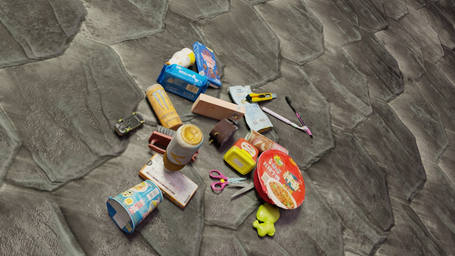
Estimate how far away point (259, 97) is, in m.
1.178
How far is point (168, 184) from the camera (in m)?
0.885
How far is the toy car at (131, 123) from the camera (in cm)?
92.2
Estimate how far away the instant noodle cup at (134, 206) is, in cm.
80.5
